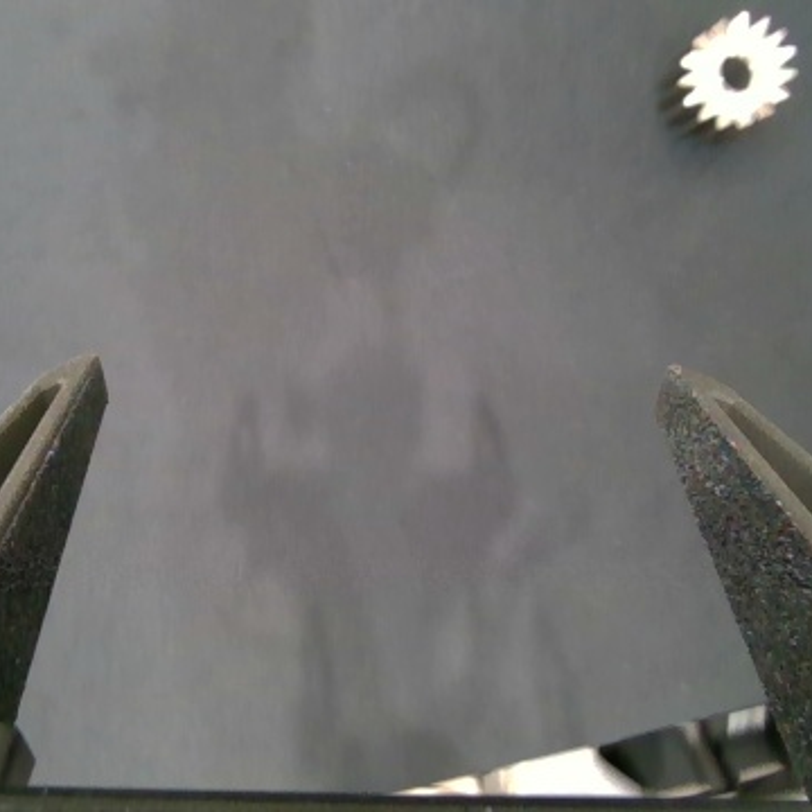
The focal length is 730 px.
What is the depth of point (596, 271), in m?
0.32
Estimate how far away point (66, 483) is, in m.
0.11
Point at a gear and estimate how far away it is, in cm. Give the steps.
Position in the image: (734, 80)
Endpoints: (682, 72), (795, 72)
Size in the image = 795 - 682 = 113 px
Real size: about 4.4 cm
Depth = focal length * real size / size in the image = 730 * 4.4 / 113 = 28.4 cm
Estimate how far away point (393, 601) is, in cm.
33.9
